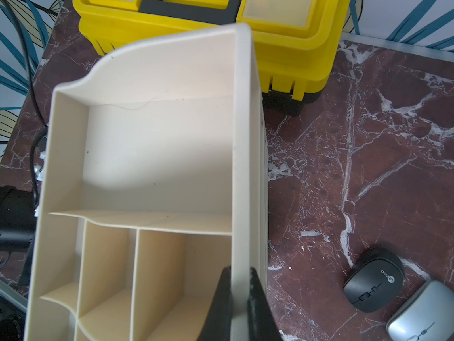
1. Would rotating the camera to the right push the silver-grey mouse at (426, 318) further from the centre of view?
no
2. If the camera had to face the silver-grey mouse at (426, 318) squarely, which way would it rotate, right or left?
right
